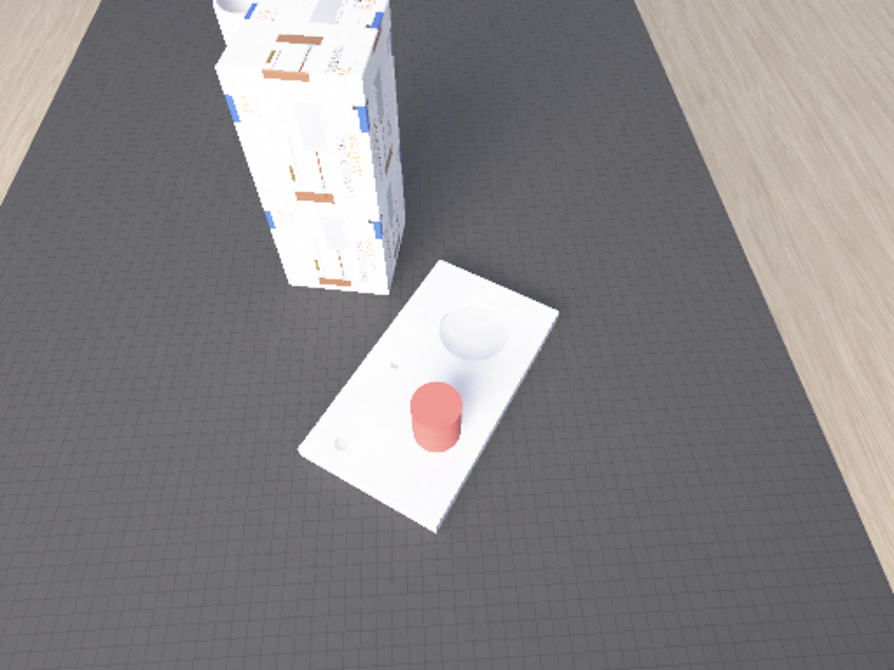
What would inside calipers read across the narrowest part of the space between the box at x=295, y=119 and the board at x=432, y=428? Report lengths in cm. around 2.0 centimeters
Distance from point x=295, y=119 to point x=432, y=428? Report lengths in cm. around 18.7 centimeters
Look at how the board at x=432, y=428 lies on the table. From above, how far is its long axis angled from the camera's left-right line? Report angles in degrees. around 61 deg
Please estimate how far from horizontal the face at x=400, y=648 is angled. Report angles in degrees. around 0 deg
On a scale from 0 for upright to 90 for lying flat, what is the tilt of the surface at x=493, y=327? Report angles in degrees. around 89 deg
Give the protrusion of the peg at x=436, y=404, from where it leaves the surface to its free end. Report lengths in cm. around 3.5 centimeters
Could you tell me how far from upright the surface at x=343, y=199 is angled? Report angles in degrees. around 0 deg
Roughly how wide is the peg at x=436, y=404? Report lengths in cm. around 3.1 centimeters
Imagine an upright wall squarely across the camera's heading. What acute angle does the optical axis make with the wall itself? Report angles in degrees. around 34 deg
